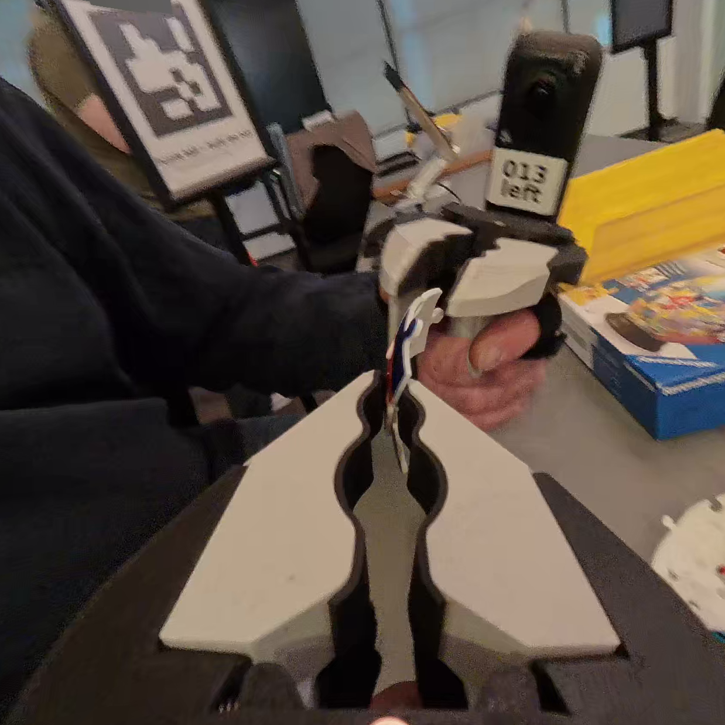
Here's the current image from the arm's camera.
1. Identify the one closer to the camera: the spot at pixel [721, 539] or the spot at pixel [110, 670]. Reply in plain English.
The spot at pixel [110, 670], by the look of it.
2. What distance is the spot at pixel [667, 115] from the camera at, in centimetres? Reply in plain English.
Maybe 482.2 centimeters.
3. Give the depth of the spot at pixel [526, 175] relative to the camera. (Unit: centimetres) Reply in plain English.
I'd say 27.2 centimeters.
